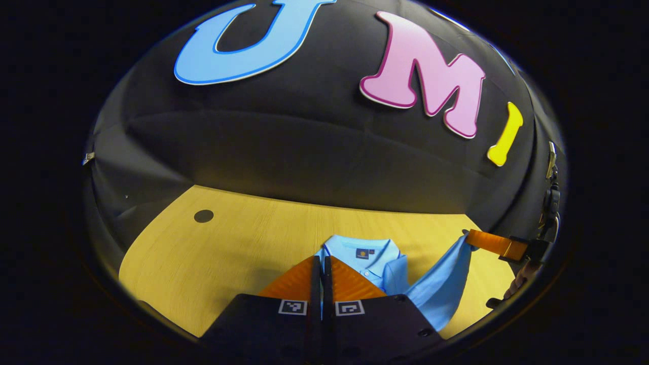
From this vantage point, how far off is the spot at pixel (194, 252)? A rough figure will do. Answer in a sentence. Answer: That's 22 cm.
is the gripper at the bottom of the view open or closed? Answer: it looks closed, or nearly so
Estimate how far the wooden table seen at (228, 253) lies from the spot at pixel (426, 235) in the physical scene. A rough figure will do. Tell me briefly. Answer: Approximately 49 cm.
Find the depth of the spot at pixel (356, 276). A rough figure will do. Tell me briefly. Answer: Depth: 10 cm.
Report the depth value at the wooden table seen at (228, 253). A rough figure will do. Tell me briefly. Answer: Roughly 25 cm.
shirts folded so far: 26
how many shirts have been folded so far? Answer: 26 shirts
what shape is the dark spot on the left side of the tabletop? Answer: it's round, like a small disc.
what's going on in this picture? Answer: a fisheye view shows a light blue collared shirt on a wooden table, with a gripper in front, another orange gripper tip at the right by the fabric, and big colorful letters on a dark backdrop.
